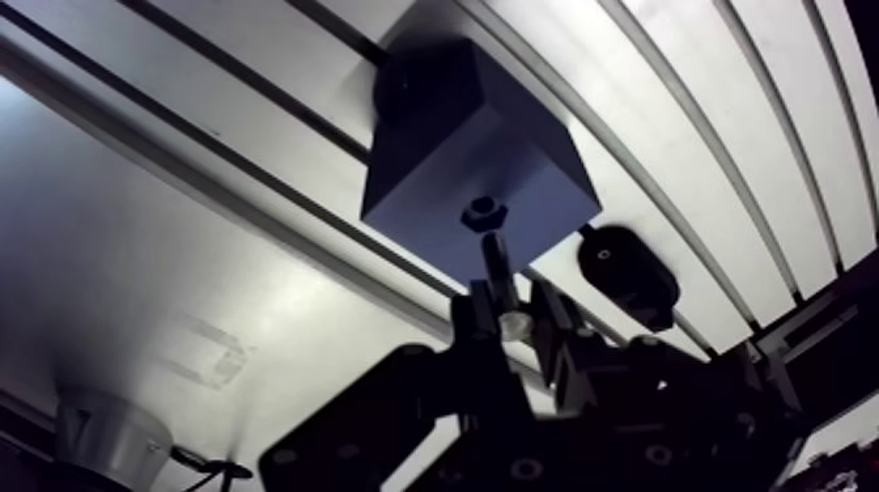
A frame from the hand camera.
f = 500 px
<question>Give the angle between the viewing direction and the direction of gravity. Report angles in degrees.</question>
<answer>42</answer>
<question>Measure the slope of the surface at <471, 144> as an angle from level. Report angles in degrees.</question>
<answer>0</answer>
